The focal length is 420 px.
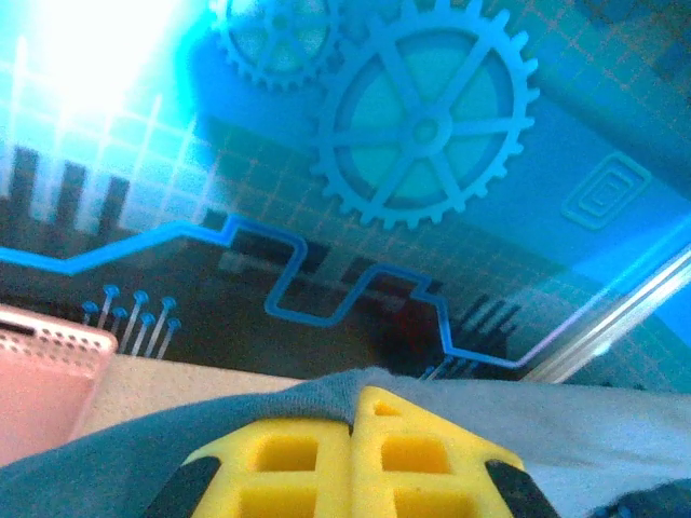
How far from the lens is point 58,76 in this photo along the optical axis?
0.381 m

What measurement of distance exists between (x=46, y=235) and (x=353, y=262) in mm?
383

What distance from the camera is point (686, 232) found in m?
0.730

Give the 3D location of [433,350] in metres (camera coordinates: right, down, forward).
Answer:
(0.169, 0.176, 0.805)

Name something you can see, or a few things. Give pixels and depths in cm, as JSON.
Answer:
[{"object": "pink basket", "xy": [43, 378], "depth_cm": 54.5}]

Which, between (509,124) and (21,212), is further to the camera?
(509,124)

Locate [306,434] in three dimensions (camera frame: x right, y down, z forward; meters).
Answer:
(-0.007, 0.030, 0.071)

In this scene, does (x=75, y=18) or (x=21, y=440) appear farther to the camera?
(x=21, y=440)

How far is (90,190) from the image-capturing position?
45.7 centimetres

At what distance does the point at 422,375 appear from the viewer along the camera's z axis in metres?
0.854

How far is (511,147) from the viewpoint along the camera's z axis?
0.544 metres

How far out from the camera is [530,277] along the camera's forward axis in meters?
0.726

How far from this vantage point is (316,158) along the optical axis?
1.625 ft

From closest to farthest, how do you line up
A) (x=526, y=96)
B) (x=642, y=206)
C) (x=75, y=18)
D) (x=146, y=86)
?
(x=75, y=18) < (x=146, y=86) < (x=526, y=96) < (x=642, y=206)

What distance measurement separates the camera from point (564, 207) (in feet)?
2.080

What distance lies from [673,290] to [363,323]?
1.912ft

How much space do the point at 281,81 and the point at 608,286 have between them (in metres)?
0.706

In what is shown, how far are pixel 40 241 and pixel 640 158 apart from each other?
2.617 ft
